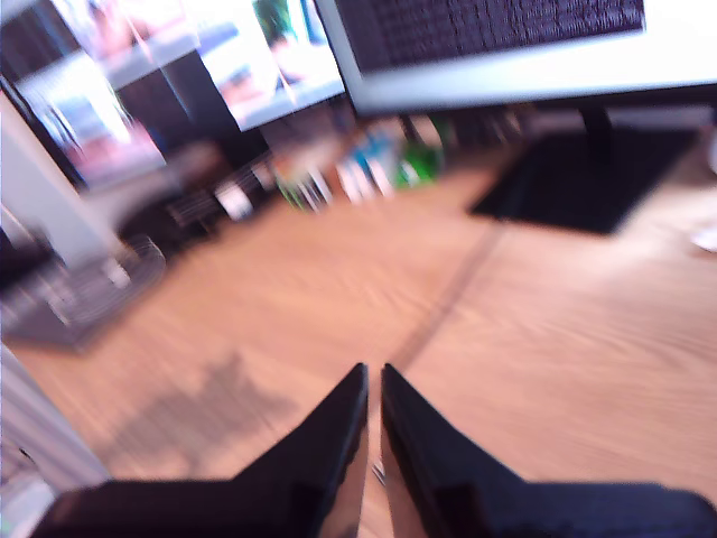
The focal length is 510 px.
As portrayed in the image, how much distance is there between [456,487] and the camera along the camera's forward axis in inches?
2.53

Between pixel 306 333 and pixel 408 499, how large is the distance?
1.526 ft

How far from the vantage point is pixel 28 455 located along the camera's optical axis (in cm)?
60.7

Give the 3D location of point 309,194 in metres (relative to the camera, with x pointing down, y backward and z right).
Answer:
(-0.117, -0.797, -0.087)

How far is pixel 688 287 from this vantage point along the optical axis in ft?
1.262

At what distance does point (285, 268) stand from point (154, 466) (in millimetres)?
293

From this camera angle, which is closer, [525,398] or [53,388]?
[525,398]

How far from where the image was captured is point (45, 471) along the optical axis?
1.859 ft

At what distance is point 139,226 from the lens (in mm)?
1038

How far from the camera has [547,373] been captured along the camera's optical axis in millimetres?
379

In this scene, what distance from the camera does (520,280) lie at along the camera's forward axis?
47.0 cm

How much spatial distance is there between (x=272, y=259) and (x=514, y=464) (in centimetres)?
47.8

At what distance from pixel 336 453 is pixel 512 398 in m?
0.317

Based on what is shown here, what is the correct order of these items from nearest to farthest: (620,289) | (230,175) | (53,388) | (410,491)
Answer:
1. (410,491)
2. (620,289)
3. (53,388)
4. (230,175)

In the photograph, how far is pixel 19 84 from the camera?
0.916 metres

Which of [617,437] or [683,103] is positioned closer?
[617,437]

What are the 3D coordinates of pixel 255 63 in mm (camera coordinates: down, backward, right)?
(-310, -772, -165)

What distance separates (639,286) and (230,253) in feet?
1.943

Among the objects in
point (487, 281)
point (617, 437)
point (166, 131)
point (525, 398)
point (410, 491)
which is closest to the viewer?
point (410, 491)

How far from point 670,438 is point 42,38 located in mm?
1011

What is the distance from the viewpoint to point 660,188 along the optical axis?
485 millimetres

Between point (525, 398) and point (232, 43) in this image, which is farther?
point (232, 43)

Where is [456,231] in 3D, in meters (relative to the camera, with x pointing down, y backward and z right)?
(-0.043, -0.579, 0.104)
